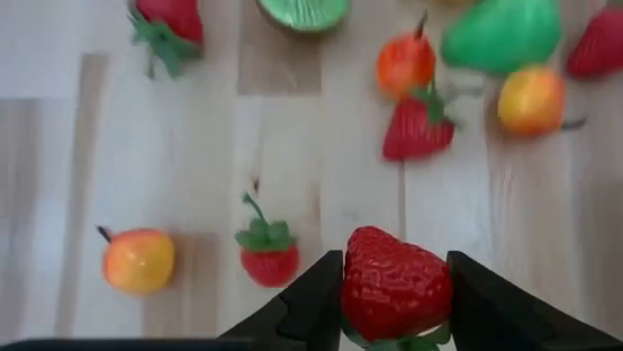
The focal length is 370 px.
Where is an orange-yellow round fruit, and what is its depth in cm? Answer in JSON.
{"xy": [138, 259], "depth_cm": 16.1}
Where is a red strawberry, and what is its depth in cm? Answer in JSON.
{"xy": [398, 282], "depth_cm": 8.9}
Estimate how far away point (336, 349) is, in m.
0.089
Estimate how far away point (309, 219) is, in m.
0.188
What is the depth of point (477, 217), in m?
0.188
